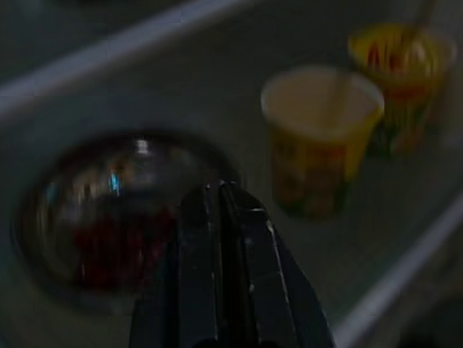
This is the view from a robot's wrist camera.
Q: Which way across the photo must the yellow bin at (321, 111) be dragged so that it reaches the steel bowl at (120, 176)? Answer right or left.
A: Left.
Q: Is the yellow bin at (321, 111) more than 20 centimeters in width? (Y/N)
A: N.
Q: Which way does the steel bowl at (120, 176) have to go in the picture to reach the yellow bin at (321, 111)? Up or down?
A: Up.
